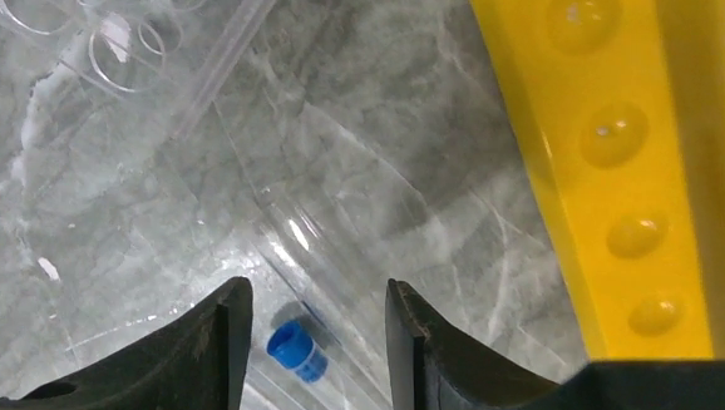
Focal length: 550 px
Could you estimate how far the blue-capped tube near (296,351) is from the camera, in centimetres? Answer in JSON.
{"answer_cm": 17.1}

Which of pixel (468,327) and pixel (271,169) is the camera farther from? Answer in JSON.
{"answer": "pixel (468,327)"}

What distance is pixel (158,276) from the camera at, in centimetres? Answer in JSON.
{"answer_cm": 16.5}

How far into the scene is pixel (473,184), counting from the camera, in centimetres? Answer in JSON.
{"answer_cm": 16.0}

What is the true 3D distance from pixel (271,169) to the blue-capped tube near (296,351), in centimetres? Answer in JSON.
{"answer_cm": 5.9}

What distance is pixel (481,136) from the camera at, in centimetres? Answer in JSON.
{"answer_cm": 15.4}

